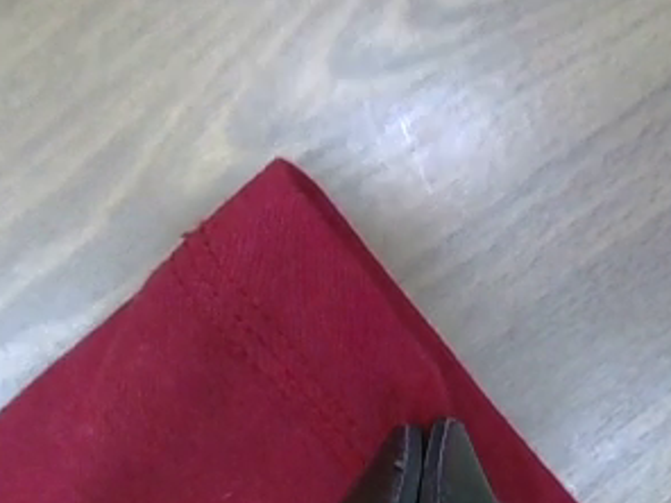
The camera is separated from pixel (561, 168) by seventeen centimetres.
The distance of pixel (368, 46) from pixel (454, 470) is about nine centimetres.
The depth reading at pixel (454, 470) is twelve centimetres.
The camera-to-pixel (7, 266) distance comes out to seventeen centimetres.
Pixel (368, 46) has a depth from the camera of seventeen centimetres.
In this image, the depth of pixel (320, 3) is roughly seventeen centimetres.
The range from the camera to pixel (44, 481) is seventeen centimetres.
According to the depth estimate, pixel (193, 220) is seventeen centimetres from the camera.
